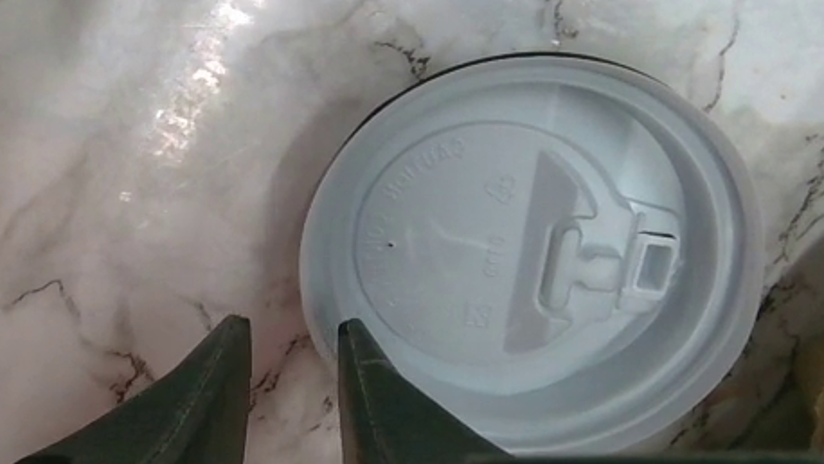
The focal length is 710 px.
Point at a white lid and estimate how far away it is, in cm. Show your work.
Position in the image: (537, 227)
Opposite edges: (344, 148), (741, 344)
Size in the image = √((741 − 344)² + (344 − 148)²) = 443 px
Actual size ≈ 9.6 cm
Distance = focal length × actual size / size in the image = 710 × 9.6 / 443 = 15.4 cm
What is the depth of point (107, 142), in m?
0.162
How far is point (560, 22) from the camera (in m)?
0.149
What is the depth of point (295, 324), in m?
0.178
